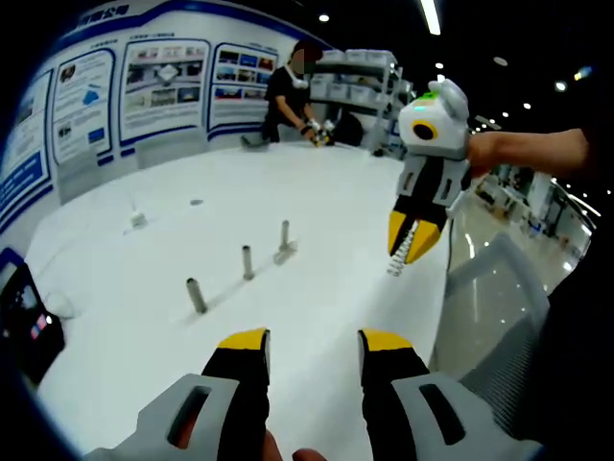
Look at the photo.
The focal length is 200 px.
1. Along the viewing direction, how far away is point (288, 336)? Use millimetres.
Around 227 millimetres.
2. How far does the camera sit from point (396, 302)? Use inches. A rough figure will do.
About 12 inches from the camera.
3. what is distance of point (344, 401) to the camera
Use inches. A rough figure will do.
Estimated at 6 inches.
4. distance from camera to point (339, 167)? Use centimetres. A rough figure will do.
93 centimetres or so.
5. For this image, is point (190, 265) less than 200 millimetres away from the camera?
no
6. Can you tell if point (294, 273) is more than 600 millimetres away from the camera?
no
